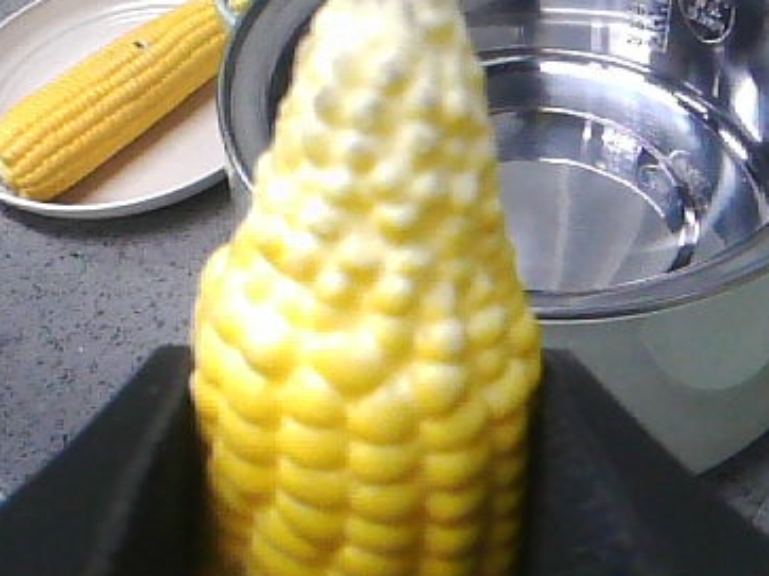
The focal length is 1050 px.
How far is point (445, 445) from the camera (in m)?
0.099
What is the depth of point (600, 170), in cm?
48.5
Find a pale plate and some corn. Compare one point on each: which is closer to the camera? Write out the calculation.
Pale plate: pixel (179, 159), depth ≈ 54.4 cm
Corn: pixel (365, 333), depth ≈ 9.7 cm
Depths: 9.7 < 54.4
Closer to the camera: corn
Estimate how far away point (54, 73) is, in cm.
60.5
